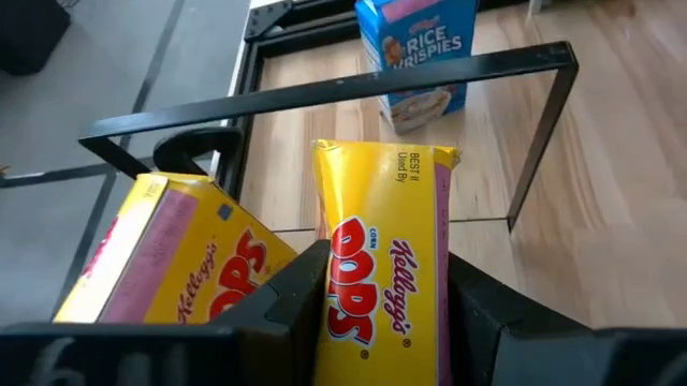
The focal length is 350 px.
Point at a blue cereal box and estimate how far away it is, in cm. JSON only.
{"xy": [415, 31], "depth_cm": 24.0}
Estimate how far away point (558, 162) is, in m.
0.280
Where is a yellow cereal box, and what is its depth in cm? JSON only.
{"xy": [382, 180], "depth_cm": 8.5}
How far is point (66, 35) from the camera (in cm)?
262.5
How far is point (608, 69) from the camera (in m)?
0.306
